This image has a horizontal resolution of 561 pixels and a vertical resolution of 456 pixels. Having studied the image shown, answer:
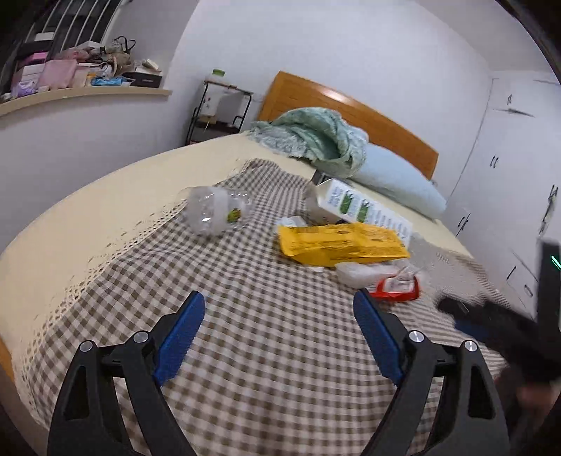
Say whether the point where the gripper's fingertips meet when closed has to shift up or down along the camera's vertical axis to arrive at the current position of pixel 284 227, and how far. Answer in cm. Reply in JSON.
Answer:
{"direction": "up", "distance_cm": 4.7}

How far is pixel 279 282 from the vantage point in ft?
0.833

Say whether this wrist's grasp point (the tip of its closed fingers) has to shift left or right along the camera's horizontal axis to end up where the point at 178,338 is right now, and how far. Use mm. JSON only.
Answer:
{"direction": "left", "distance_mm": 41}

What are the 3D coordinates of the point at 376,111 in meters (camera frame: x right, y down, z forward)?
(0.857, -1.094, 1.522)

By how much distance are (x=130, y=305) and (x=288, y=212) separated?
33.1cm

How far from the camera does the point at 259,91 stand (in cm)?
154.6

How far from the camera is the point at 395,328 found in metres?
0.075

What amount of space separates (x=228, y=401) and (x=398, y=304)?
0.289 meters

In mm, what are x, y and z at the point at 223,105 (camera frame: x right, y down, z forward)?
(-421, -1021, 1428)

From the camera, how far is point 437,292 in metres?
0.407

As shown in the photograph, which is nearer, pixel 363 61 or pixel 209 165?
pixel 209 165

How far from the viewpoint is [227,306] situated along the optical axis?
19.6 cm

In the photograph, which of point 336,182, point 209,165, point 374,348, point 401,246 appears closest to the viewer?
point 374,348

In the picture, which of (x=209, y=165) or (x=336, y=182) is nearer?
(x=336, y=182)

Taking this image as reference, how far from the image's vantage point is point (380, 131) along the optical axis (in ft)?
5.201

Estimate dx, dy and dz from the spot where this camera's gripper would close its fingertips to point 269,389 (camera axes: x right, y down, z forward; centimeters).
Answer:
(-0.7, 8.6, 0.9)

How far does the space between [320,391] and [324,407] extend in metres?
0.016

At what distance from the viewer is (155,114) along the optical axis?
1.043 meters

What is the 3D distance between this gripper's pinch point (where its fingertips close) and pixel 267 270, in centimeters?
13.5

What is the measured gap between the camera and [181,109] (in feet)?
4.220

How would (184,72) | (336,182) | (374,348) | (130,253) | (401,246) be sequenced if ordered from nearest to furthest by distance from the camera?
(374,348)
(130,253)
(401,246)
(336,182)
(184,72)

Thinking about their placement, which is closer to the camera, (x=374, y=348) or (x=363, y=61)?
(x=374, y=348)

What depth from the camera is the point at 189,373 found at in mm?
127

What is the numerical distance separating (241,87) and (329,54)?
2.730ft

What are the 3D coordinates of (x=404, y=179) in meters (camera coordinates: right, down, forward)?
(0.811, -0.361, 1.182)

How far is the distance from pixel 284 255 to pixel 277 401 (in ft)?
0.650

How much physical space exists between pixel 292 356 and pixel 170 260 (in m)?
0.155
